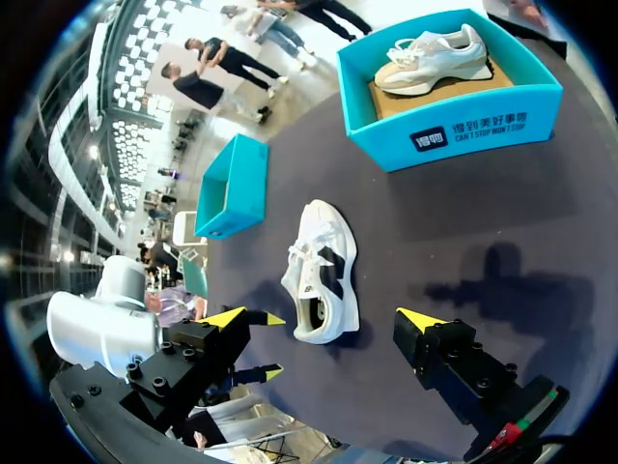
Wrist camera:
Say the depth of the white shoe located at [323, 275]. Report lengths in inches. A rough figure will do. 14 inches.
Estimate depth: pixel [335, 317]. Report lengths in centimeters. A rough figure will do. The camera is 33 centimeters from pixel [335, 317].
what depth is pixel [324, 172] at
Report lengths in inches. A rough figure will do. The camera is 19 inches from pixel [324, 172].
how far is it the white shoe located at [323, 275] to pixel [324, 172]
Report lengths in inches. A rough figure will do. 10 inches or so.
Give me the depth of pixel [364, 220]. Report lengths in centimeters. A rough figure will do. That's 40 centimeters.
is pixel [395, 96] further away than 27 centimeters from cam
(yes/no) yes
